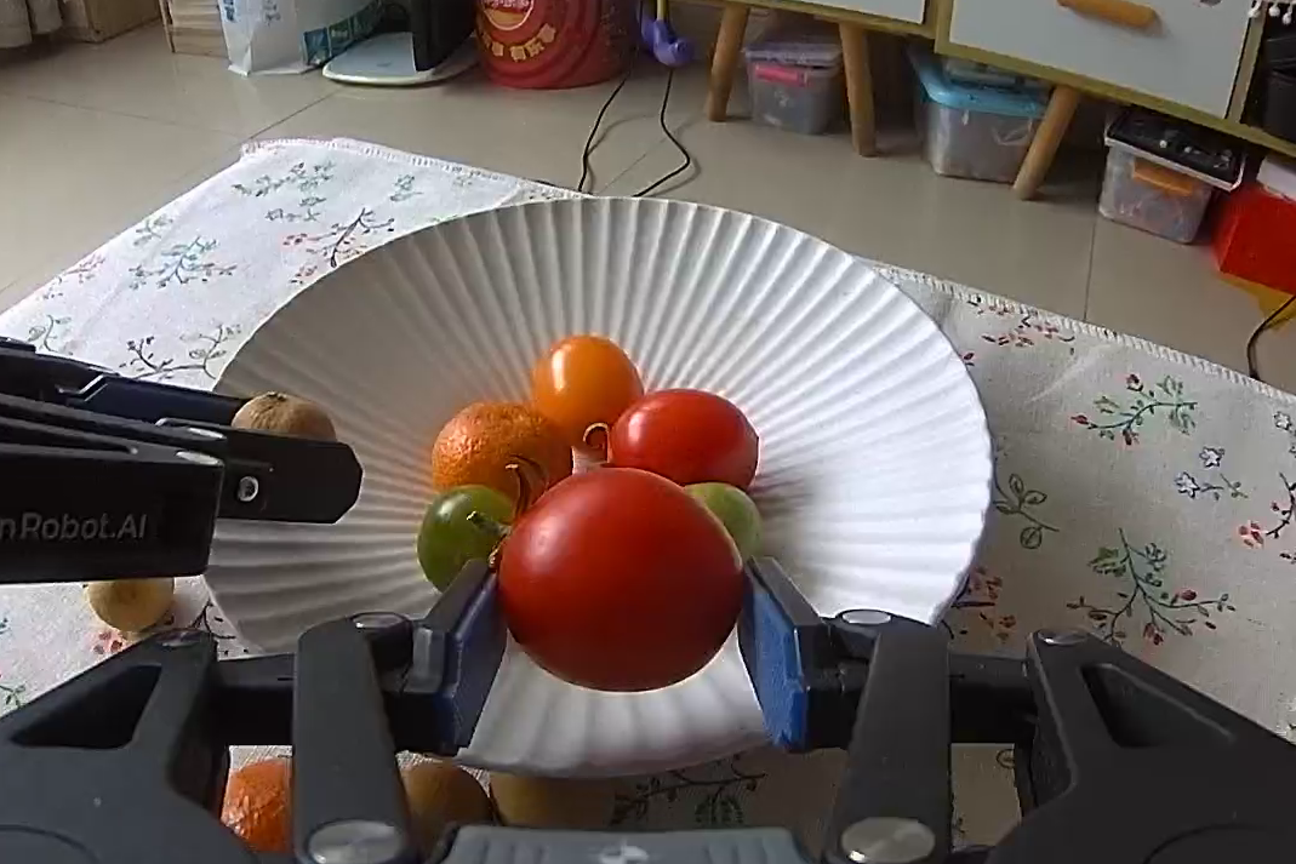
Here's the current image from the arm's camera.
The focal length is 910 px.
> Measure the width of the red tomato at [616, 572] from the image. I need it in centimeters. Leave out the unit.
3.4
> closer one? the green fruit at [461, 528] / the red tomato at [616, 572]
red tomato
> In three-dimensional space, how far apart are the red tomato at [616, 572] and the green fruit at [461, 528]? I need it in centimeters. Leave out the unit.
8.8
